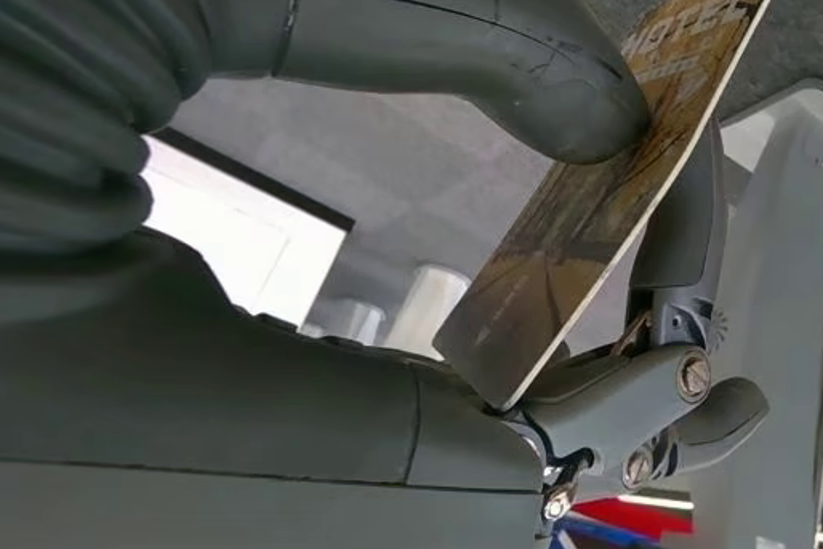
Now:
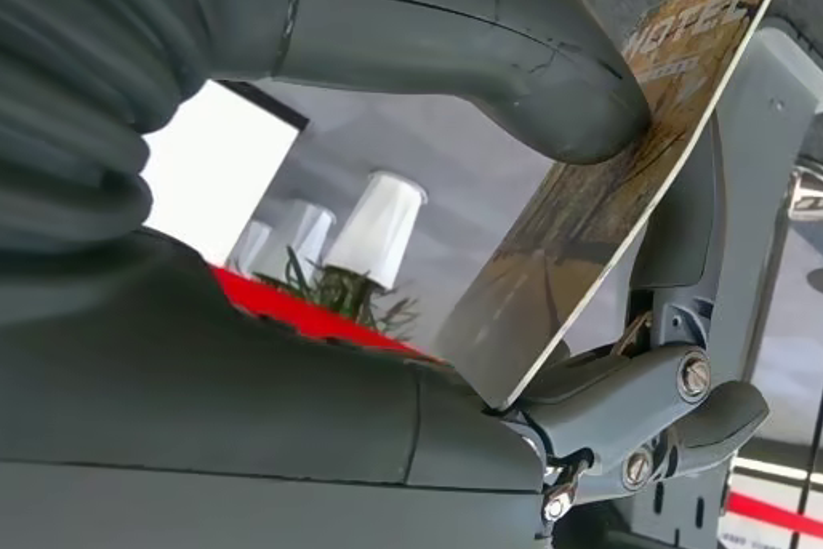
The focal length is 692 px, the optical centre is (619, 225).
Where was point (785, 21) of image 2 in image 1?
[822, 80]
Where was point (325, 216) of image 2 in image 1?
[374, 314]
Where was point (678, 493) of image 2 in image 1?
out of view
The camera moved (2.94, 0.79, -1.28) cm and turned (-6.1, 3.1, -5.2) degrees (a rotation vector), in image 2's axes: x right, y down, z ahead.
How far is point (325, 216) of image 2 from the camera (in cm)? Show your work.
Same point in image 1: (374, 314)
Lens distortion: small
Corrected for the turn = (374, 314) rotated by (6.1, -3.1, 5.2) degrees = (329, 216)
Shift in x = 329 - 325 = 4 px, too small to triangulate
Depth by eye ≈ 352.7 cm
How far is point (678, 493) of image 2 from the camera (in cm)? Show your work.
Same point in image 1: out of view, so can't triangulate
Depth by eye ≈ 113.0 cm
